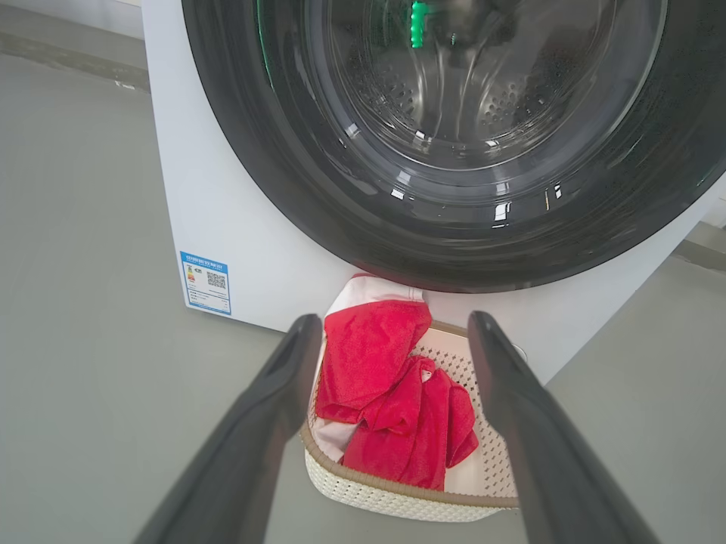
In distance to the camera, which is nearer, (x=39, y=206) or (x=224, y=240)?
(x=224, y=240)

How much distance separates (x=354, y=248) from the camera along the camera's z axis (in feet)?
1.372

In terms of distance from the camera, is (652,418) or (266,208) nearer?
(266,208)

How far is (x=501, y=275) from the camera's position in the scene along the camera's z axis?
38.9 centimetres

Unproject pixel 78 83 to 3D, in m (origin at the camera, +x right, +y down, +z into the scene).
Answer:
(-0.865, -0.574, 1.131)

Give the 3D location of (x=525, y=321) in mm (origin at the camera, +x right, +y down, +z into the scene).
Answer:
(223, 68, 489)

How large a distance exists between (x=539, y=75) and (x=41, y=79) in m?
1.432

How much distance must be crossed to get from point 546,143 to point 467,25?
0.138 m

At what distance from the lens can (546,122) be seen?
0.351 meters

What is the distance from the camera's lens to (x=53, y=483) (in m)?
0.433

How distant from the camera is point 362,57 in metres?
0.356

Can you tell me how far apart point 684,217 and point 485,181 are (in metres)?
0.211

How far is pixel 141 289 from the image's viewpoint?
2.137ft

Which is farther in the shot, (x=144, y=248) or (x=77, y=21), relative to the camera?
(x=77, y=21)

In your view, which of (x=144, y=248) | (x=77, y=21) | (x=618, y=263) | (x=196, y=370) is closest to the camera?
(x=618, y=263)

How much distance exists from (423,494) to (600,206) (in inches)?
12.60

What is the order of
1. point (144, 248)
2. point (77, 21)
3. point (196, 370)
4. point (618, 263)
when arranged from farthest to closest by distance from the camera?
1. point (77, 21)
2. point (144, 248)
3. point (196, 370)
4. point (618, 263)

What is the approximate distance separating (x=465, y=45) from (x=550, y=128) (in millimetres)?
117

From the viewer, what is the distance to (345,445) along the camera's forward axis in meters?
0.460

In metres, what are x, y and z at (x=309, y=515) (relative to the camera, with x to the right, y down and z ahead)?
(-0.063, 0.293, 0.450)

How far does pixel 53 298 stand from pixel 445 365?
0.626 meters

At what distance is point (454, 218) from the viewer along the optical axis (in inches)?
15.45

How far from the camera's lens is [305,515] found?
1.474ft
